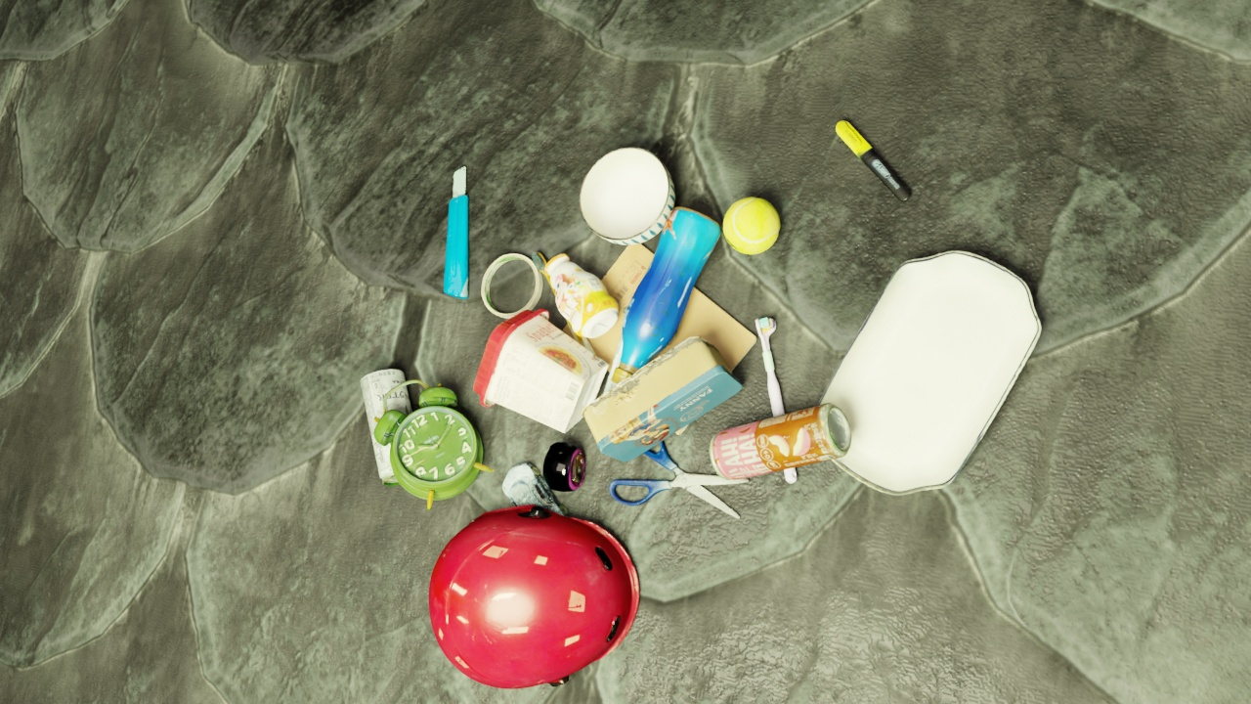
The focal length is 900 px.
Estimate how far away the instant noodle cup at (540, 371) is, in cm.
107.2
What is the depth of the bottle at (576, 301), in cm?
109.4
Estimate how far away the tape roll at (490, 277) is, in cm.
117.0
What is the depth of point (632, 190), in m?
1.061
